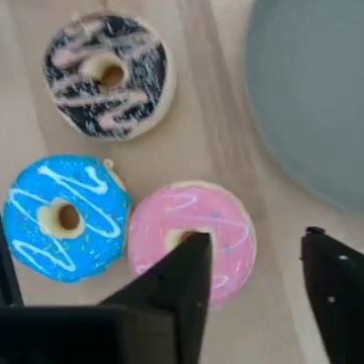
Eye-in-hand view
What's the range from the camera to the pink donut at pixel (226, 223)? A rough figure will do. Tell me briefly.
Around 189 millimeters.
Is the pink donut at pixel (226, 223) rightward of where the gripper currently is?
no
